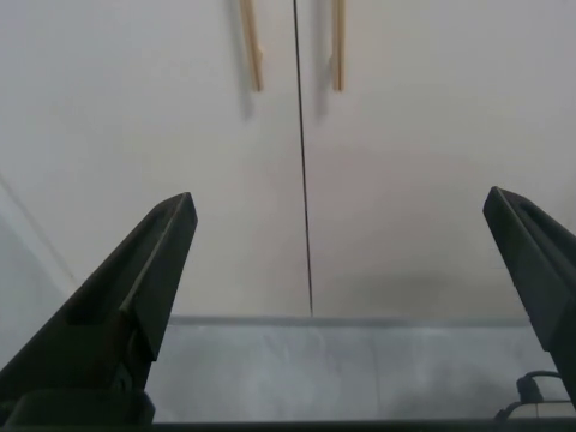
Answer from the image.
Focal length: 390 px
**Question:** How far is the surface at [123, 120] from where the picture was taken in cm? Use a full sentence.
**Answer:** The range from the camera to the surface at [123, 120] is 45.5 cm.

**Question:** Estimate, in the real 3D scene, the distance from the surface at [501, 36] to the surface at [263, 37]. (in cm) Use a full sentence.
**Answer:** A string stretched from the surface at [501, 36] to the surface at [263, 37] would measure 22.9 cm.

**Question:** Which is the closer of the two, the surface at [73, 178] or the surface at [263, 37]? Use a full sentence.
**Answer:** Depth-wise, of the surface at [73, 178] and the surface at [263, 37], the nearer is the surface at [263, 37].

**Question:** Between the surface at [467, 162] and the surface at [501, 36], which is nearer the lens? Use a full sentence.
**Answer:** Looking at the surface at [501, 36] and the surface at [467, 162], what sits nearer the lens is the surface at [501, 36].

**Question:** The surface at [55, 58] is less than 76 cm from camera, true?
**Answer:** Yes.

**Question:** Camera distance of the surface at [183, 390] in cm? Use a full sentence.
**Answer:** The depth of the surface at [183, 390] is 77.5 cm.

